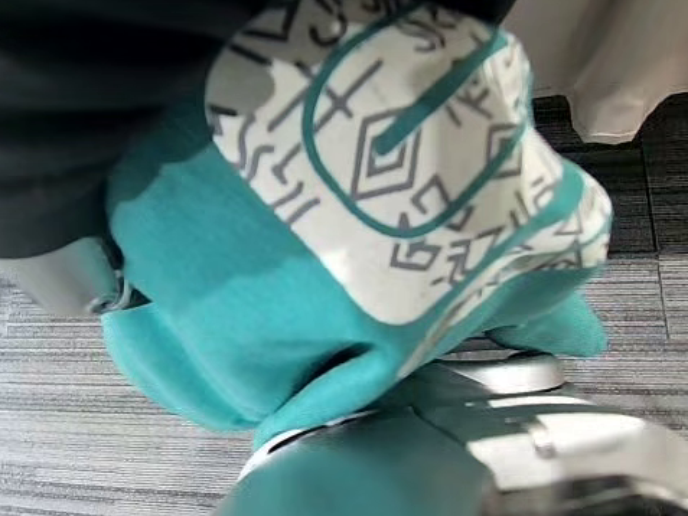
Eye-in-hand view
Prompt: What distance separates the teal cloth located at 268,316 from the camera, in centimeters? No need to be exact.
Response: 9 cm

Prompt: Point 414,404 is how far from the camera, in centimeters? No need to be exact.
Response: 14 cm

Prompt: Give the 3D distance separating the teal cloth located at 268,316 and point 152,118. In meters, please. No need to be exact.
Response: 0.05 m

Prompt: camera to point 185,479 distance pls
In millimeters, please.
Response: 677 mm

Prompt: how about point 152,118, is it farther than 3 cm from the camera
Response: yes

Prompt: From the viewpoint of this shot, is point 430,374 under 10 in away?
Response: yes

